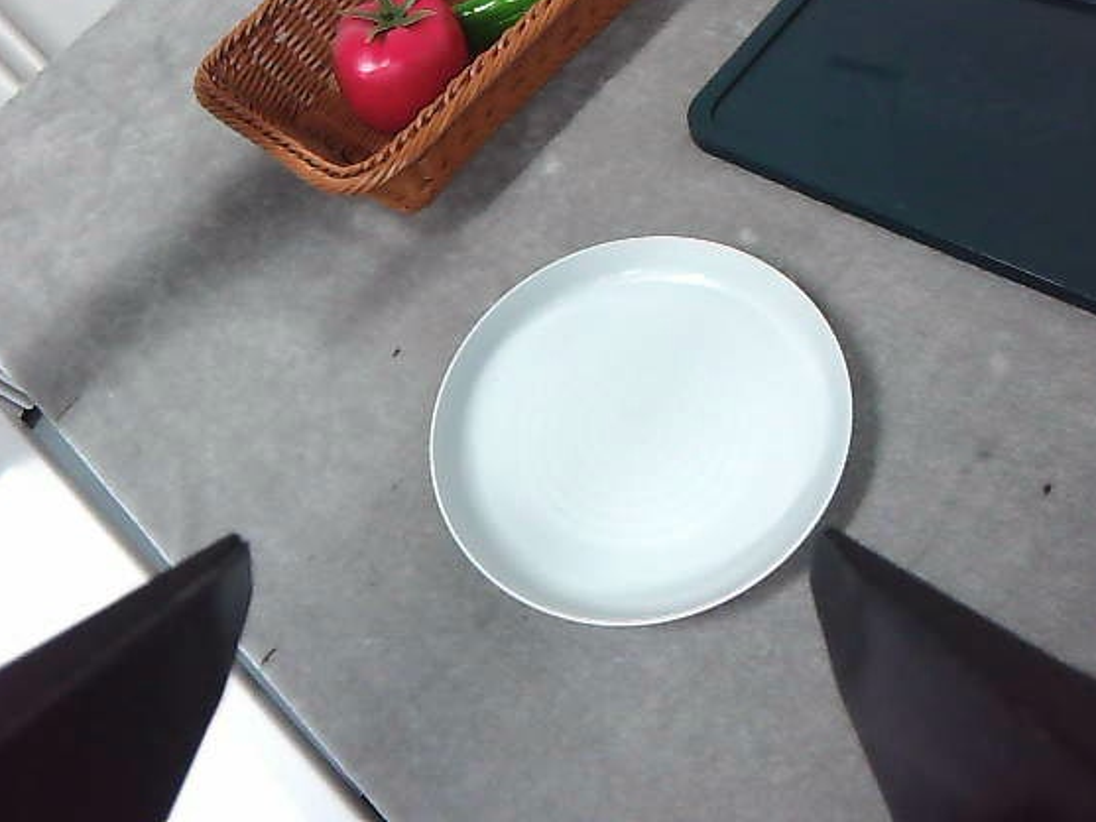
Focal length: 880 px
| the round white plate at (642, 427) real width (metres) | 0.185 |
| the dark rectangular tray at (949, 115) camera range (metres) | 0.426 |
